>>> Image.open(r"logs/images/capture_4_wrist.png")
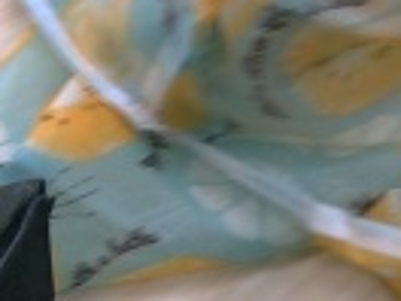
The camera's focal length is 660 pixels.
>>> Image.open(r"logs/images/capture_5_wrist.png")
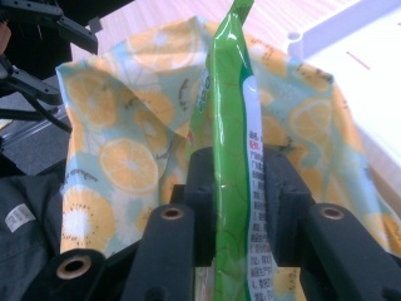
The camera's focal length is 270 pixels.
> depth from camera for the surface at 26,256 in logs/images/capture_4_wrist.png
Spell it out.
Nine centimetres
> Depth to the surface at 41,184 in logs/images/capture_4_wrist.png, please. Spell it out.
Ten centimetres
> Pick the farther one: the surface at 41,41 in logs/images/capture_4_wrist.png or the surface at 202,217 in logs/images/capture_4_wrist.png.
The surface at 41,41 in logs/images/capture_4_wrist.png
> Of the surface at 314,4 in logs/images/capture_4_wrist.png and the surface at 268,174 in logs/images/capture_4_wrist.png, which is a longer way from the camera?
The surface at 268,174 in logs/images/capture_4_wrist.png
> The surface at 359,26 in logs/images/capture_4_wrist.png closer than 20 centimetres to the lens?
Yes
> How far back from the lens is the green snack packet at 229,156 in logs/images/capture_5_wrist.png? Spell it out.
Eight centimetres
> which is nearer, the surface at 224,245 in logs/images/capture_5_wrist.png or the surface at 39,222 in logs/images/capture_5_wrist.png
The surface at 224,245 in logs/images/capture_5_wrist.png
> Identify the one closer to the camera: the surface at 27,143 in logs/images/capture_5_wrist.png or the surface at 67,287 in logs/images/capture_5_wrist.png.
The surface at 67,287 in logs/images/capture_5_wrist.png
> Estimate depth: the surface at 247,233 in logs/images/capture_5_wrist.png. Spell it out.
Eight centimetres
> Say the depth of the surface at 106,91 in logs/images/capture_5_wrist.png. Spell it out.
Twenty-three centimetres
